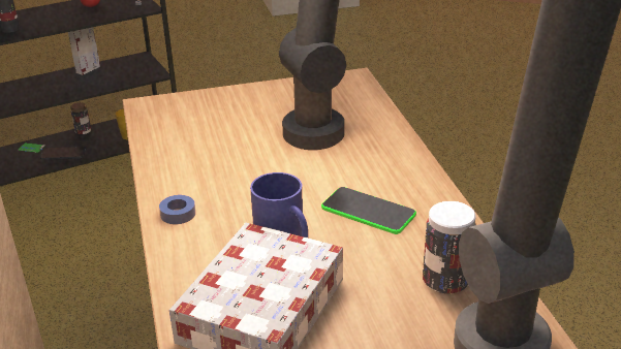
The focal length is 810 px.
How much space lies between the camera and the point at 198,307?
3.427 feet

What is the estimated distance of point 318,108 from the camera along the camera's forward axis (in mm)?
1477

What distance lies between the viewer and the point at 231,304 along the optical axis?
41.27 inches

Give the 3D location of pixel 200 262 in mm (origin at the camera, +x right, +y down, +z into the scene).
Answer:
(-166, 134, 1221)

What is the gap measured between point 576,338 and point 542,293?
0.622 ft

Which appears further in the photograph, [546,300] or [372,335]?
[546,300]

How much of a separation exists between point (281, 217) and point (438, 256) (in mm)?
239

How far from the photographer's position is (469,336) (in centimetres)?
102.7

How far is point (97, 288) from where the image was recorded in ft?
7.830

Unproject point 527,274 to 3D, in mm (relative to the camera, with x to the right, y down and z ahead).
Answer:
(250, 115, 930)

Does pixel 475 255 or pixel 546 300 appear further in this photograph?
pixel 546 300

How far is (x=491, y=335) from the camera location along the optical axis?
100.7 centimetres

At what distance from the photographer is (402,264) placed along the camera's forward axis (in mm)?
1207

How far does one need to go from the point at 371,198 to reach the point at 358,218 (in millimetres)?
60

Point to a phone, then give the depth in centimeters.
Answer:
(369, 210), 131.6 centimeters

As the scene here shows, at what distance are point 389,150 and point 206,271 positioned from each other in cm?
51.2

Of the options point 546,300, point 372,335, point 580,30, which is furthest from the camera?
point 546,300

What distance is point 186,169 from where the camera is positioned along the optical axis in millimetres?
1448

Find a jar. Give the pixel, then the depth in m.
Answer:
[445,246], 1.099 m
